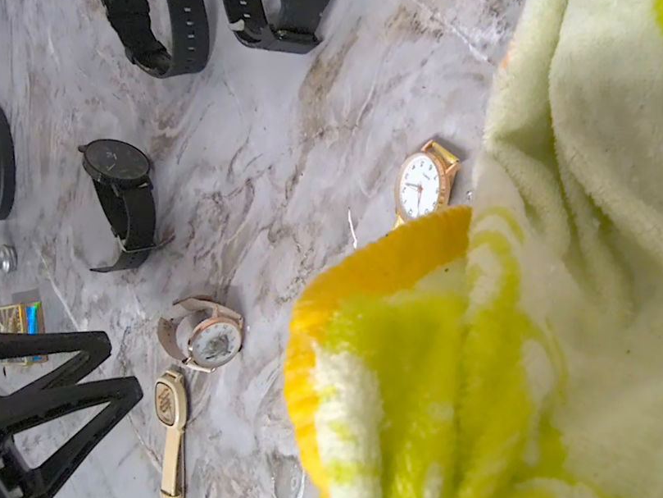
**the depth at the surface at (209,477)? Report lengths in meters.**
About 0.405 m

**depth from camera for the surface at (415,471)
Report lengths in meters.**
About 0.078 m

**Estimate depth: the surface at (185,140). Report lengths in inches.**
About 15.9 in

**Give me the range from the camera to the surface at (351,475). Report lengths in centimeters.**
About 8.1 cm

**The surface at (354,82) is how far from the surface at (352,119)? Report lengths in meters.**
About 0.016 m

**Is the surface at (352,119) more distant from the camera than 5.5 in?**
Yes

